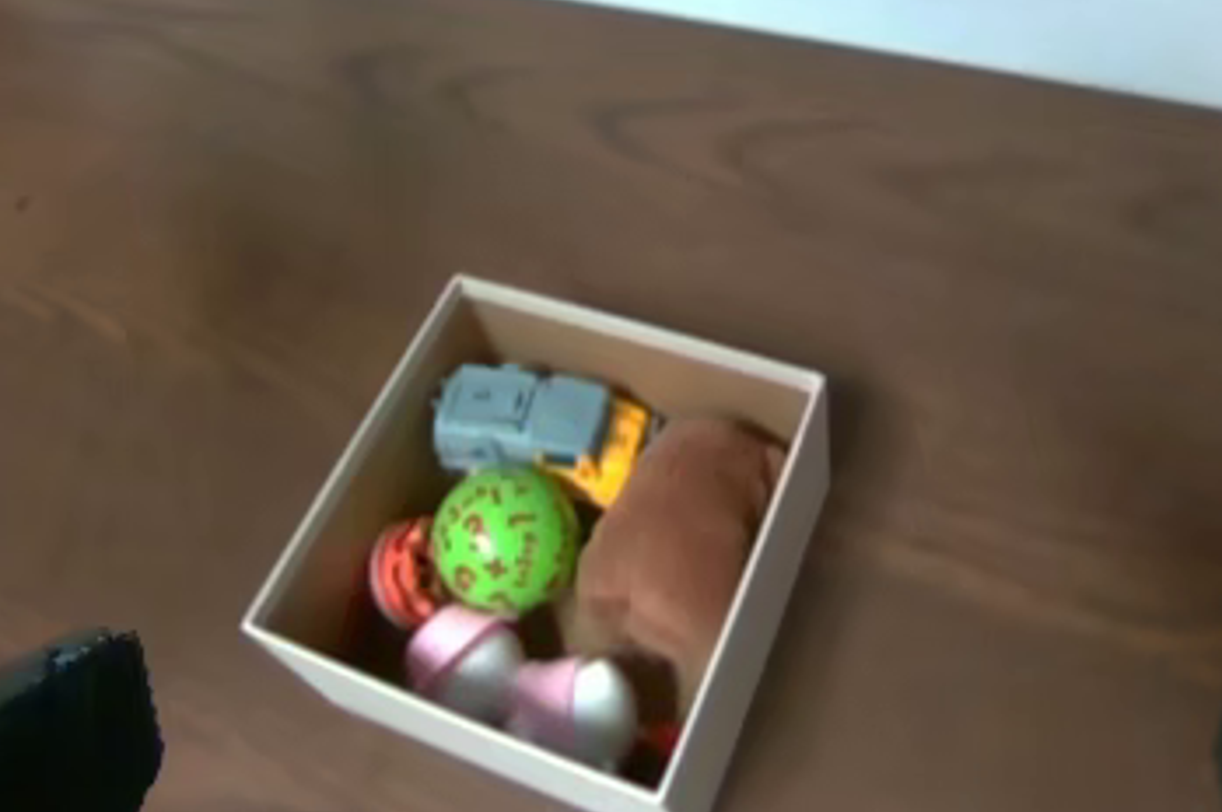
1. Does the brown plush toy surpass 0.037 m in width? Reply YES or NO.
YES
2. Looking at the picture, what's the actual width of the green ball?
About 0.063 m across.
3. What's the camera's distance to the green ball?
Estimated at 0.493 m.
4. length the brown plush toy please
Roughly 0.103 m at its longest.
